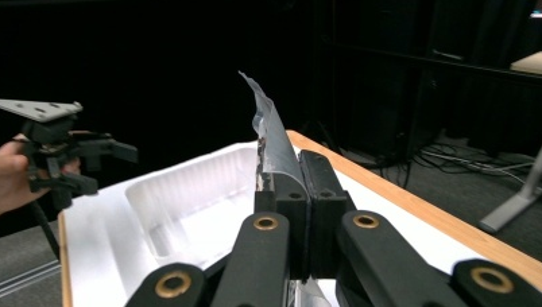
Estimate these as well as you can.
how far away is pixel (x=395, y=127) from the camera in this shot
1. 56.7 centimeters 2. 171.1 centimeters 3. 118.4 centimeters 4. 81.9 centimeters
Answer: 2.
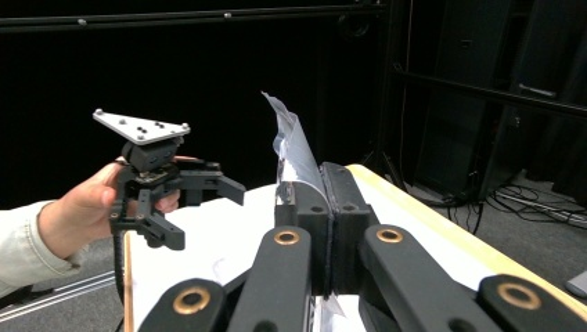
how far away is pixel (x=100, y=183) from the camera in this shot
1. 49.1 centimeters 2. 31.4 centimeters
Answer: 2.
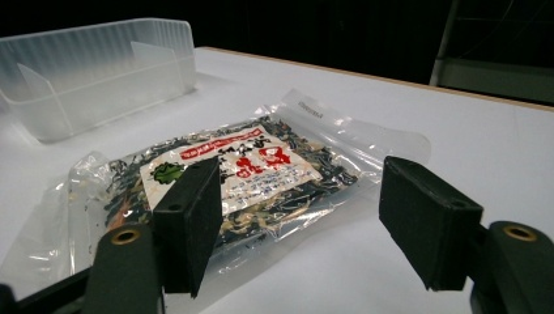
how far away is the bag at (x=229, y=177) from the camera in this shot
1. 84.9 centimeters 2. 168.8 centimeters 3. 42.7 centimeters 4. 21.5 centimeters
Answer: 4.
